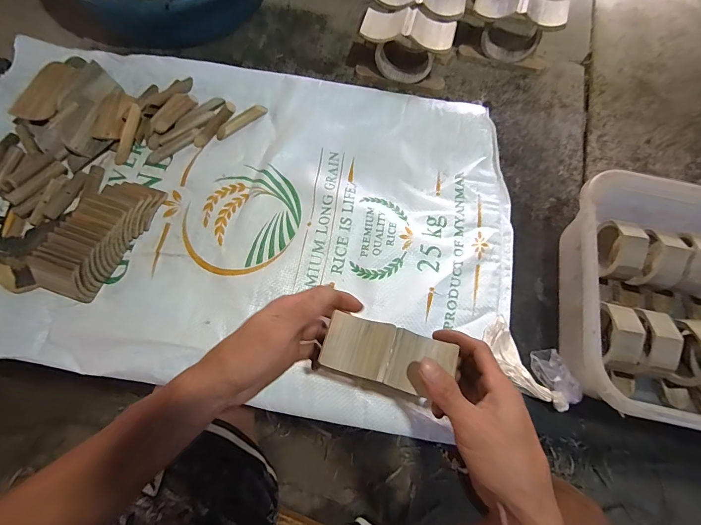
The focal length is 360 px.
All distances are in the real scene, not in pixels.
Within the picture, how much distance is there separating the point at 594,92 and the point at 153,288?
26.69 inches

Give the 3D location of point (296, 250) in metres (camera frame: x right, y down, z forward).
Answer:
(-0.065, -0.015, 0.436)

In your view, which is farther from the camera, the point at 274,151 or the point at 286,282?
the point at 274,151

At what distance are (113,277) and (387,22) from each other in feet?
1.535

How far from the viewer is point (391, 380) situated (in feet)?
1.023

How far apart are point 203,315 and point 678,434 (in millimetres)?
534

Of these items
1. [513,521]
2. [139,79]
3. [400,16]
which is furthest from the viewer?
[139,79]

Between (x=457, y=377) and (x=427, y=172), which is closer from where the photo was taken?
(x=457, y=377)

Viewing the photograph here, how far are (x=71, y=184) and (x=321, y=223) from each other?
32.1cm

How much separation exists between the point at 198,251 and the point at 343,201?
0.620 ft

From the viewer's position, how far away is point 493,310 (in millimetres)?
415

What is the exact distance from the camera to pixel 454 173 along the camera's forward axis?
0.477 metres

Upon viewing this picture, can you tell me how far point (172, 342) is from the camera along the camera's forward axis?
0.406 meters

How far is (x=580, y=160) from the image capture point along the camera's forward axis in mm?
504

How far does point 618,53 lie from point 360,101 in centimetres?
42.8

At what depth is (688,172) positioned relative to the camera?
503 mm

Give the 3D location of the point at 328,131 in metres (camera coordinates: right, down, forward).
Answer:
(-0.030, -0.182, 0.501)

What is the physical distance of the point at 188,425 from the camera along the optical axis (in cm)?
29.9

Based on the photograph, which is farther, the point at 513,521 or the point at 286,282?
the point at 286,282

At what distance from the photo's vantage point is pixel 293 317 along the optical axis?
0.961 feet

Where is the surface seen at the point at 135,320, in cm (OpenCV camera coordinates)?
(-24.5, 6.6, 41.2)

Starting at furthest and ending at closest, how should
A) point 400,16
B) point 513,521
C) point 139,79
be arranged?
point 139,79, point 400,16, point 513,521

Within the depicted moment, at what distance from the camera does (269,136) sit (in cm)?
50.2
